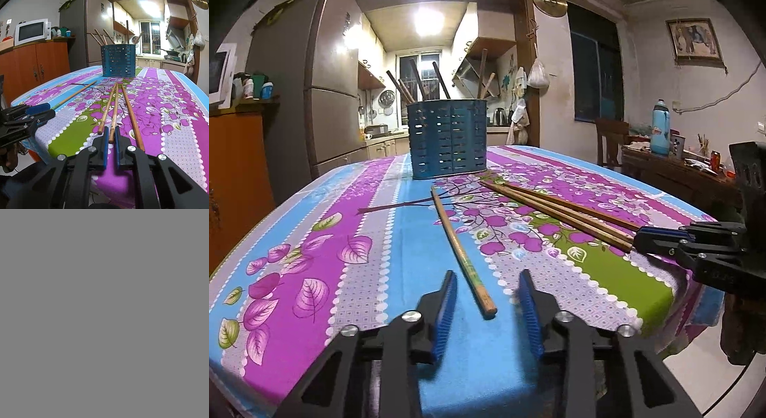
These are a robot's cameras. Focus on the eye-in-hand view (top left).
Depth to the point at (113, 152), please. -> 104 mm.
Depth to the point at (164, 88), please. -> 266 mm.
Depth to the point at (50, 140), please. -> 124 mm.
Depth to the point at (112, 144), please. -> 114 mm.
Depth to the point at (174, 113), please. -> 151 mm.
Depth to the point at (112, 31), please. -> 1160 mm.
